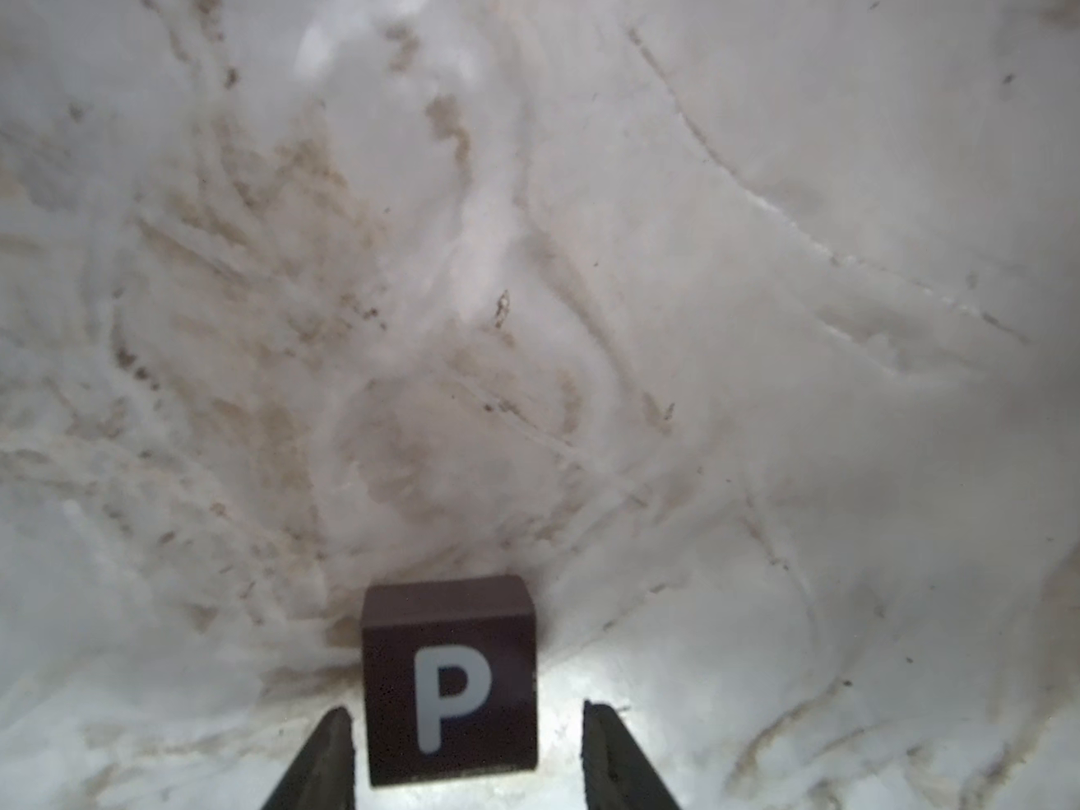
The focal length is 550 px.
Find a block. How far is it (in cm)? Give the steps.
Position in the image: (449, 636)
Edge pixels: (364, 684), (536, 675)
Size in the image = √((536 - 364)² + (684 - 675)²) = 172 px
Actual size ≈ 2.9 cm
Distance from the camera = focal length × actual size / size in the image = 550 × 2.9 / 172 = 9.3 cm
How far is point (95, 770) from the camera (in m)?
0.10
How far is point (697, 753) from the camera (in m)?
0.12
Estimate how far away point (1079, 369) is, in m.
0.12
